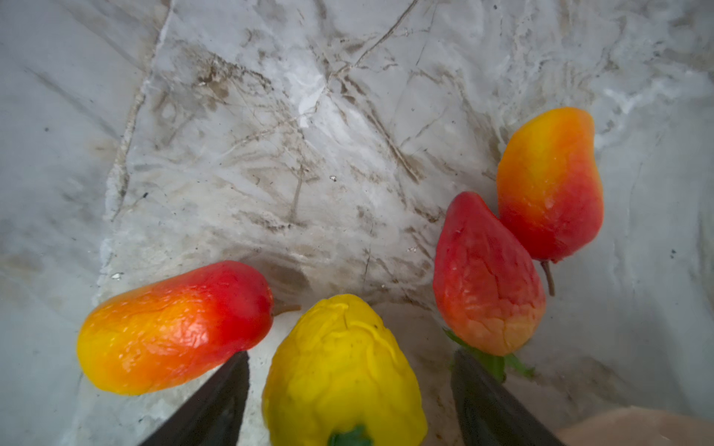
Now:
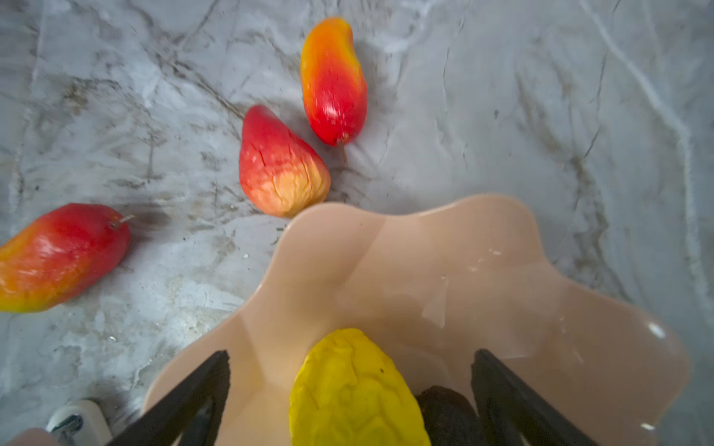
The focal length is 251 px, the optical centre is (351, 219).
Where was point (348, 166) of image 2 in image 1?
hidden
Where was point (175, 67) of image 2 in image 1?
[344, 84]
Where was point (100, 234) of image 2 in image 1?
[252, 312]
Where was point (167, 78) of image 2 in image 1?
[332, 95]
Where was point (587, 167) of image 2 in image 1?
out of view
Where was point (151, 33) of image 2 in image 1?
[322, 28]
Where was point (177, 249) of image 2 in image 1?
hidden
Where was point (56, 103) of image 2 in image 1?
[186, 83]
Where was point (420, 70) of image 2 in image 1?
[609, 178]
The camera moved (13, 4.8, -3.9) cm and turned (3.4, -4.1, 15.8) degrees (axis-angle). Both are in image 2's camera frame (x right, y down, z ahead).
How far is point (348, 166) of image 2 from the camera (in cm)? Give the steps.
Same point in image 1: hidden, so can't triangulate
Estimated depth ≈ 19.5 cm
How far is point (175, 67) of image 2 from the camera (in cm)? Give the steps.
Same point in image 1: (344, 84)
Lens distortion: small, but non-square pixels can throw off triangulation
Estimated depth ≈ 20.3 cm
